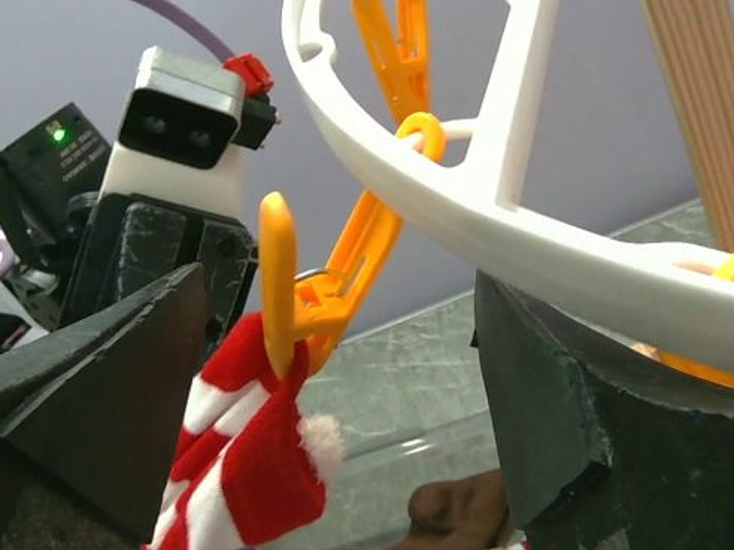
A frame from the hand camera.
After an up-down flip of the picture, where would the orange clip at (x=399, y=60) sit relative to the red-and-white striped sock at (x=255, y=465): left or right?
Right.
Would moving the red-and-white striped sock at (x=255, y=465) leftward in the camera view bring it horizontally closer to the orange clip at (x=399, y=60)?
No.
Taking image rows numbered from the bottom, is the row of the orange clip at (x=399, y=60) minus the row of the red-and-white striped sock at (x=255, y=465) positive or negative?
Positive.
